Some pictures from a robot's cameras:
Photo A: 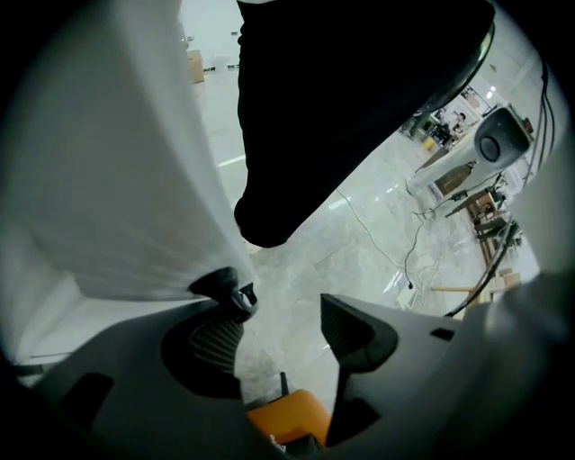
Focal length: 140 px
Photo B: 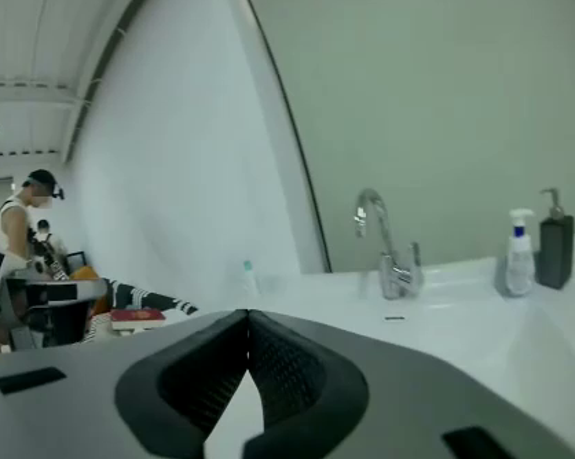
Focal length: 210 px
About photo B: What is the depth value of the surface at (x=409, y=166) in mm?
In camera coordinates, the surface at (x=409, y=166) has a depth of 587 mm.
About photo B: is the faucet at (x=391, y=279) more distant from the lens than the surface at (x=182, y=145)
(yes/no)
no
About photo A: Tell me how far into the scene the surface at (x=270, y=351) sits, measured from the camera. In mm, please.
Along the camera's viewing axis, the surface at (x=270, y=351) is 477 mm out.
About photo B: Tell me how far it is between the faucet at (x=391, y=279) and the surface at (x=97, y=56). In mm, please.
The distance of the faucet at (x=391, y=279) from the surface at (x=97, y=56) is about 2335 mm.
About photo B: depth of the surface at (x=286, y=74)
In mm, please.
In camera coordinates, the surface at (x=286, y=74) has a depth of 670 mm.
